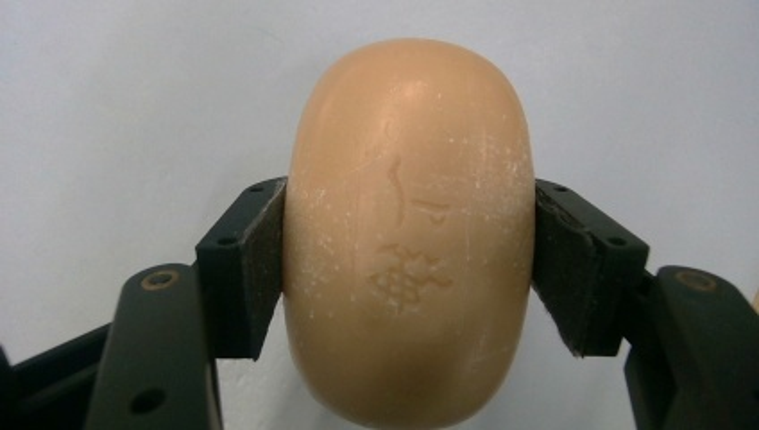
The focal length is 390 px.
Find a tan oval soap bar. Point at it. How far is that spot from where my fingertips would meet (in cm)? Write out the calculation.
Where the fingertips would meet: at (396, 198), depth ≈ 10.8 cm
Tan oval soap bar: at (409, 203), depth ≈ 7.9 cm
Forward = object depth - fingertip depth = 7.9 - 10.8 = -2.9 cm
Right of the fingertips ≈ 0.1 cm
Down from the fingertips ≈ 0.2 cm
Total distance = sqrt(forward^2 + right^2 + down^2) = sqrt((-2.9)^2 + 0.1^2 + 0.2^2) = 2.9 cm
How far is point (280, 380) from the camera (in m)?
0.145
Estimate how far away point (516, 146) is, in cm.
8.8
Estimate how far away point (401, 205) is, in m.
0.079
